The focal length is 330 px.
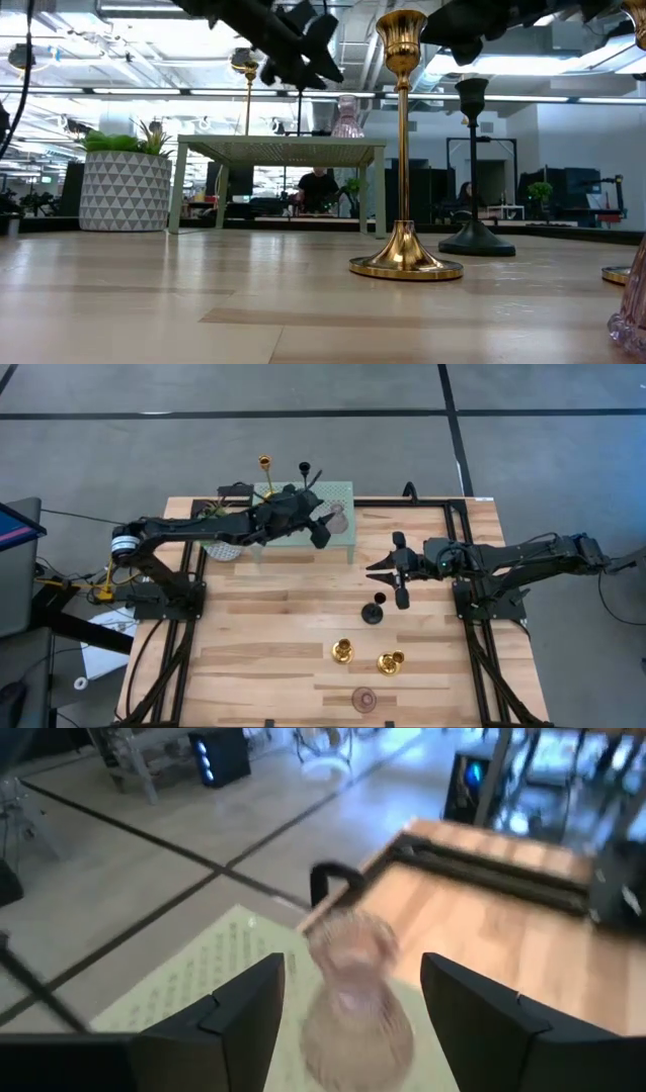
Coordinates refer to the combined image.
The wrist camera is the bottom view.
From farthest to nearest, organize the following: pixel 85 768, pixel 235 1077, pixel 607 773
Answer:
pixel 85 768, pixel 607 773, pixel 235 1077

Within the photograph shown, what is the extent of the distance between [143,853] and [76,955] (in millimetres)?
1074

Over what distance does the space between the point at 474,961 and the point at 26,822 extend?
358.0 cm

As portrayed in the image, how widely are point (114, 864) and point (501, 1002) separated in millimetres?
2878

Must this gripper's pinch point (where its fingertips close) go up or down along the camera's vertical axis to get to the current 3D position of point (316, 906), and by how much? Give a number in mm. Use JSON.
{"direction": "up", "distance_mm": 32}

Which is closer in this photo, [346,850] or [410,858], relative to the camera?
[410,858]

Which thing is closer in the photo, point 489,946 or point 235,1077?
point 235,1077

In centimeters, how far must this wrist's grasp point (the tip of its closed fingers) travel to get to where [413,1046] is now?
13.6

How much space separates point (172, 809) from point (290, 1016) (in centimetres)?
344.4

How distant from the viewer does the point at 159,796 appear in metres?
3.415

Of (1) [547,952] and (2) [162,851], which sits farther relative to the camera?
(2) [162,851]

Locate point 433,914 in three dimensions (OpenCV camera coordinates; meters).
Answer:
(0.171, 0.001, 0.515)

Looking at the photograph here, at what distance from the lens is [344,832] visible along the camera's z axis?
2550 millimetres

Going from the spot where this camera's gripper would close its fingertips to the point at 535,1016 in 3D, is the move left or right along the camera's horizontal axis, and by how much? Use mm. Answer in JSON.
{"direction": "right", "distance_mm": 32}

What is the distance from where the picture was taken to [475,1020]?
75 mm

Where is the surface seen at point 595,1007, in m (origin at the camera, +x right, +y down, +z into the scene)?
(0.315, 0.109, 0.376)

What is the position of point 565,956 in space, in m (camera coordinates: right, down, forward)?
(0.322, 0.058, 0.433)

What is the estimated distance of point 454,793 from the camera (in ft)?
7.691

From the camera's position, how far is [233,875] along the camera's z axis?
2218mm

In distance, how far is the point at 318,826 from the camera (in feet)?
8.789

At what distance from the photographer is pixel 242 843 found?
2.564m

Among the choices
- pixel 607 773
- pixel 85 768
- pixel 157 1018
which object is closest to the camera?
pixel 157 1018

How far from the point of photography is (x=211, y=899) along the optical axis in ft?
6.661

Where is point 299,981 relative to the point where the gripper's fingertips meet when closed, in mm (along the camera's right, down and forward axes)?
(-30, 32, 137)

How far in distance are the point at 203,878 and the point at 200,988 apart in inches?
83.02

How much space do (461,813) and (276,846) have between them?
4.517 feet

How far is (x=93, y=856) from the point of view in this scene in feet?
8.351
